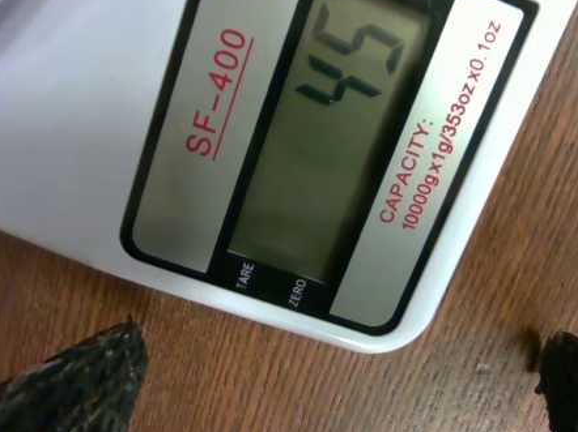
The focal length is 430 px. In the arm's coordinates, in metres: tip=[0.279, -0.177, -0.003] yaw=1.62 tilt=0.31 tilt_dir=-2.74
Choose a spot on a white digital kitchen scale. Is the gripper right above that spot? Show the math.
White digital kitchen scale: pixel (259, 172)
Going straight down, the gripper lands at: (350, 337)
Gap right in the image: about -0.015 m
Gap up in the image: about 0.042 m
Image right, in the arm's axes = (cos(yaw), sin(yaw)) = (cos(1.62), sin(1.62)) = (-0.049, 0.999)
Image up, in the arm's axes = (-sin(yaw), cos(yaw)) = (-0.999, -0.049)
Move = gap right * image right + gap up * image up = -0.015 * (-0.049, 0.999) + 0.042 * (-0.999, -0.049) = (-0.041, -0.017) m
Target = tip + move = (0.279, -0.177) + (-0.041, -0.017) = (0.238, -0.194) m
Length of the move = sqrt((-0.041)^2 + (-0.017)^2) = 0.044 m
Lined up (within 0.02 m)? 0.044 >= 0.02, so no
